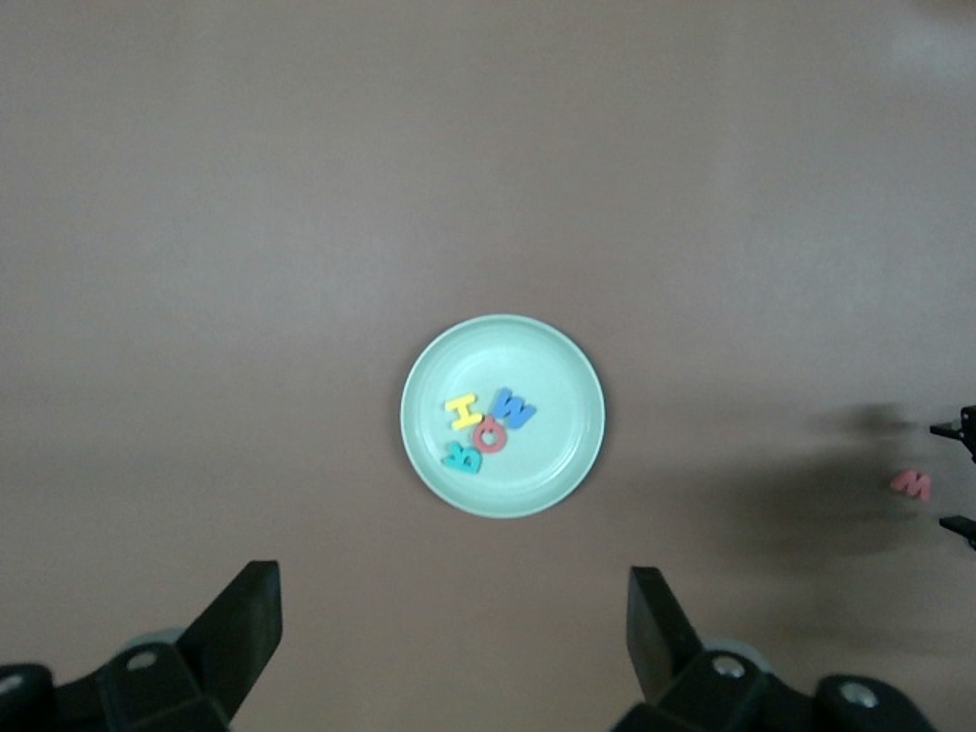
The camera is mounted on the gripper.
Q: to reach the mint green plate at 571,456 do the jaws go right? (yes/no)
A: yes
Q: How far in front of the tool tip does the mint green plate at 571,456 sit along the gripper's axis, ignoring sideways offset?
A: Something like 42.3 centimetres.
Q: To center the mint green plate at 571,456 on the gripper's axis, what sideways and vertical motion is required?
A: Move 8.8 centimetres right and 5.9 centimetres down.
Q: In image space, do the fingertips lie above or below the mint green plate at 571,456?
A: In the photo, the fingertips are below the mint green plate at 571,456.
